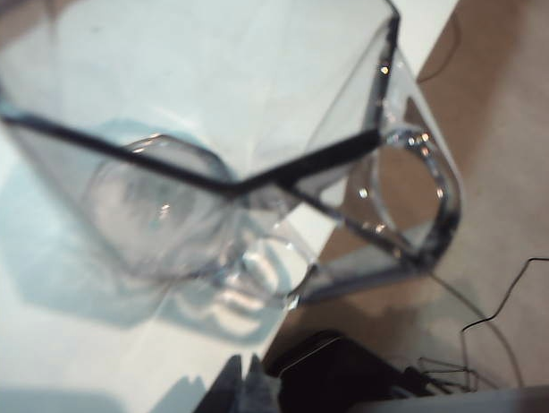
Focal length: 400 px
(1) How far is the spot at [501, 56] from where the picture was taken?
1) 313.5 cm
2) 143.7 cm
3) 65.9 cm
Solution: 2
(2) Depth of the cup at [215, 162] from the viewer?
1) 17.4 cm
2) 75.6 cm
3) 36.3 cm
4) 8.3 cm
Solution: 1
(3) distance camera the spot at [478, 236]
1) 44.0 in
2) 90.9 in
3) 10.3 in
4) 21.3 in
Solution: 1
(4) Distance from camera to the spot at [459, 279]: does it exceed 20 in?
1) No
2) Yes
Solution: 2
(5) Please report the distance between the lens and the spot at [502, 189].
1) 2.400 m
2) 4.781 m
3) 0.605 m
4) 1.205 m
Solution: 4
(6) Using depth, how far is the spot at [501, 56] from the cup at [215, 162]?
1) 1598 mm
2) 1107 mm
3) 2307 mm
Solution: 1
